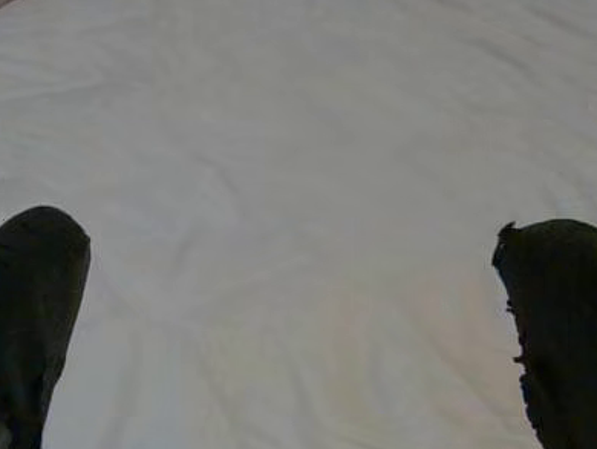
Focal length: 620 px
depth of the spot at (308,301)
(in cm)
31.8
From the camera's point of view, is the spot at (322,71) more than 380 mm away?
Yes
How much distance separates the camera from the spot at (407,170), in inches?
16.1
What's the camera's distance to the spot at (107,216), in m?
0.345
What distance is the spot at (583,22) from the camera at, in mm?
616
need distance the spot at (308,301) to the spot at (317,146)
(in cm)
13.6
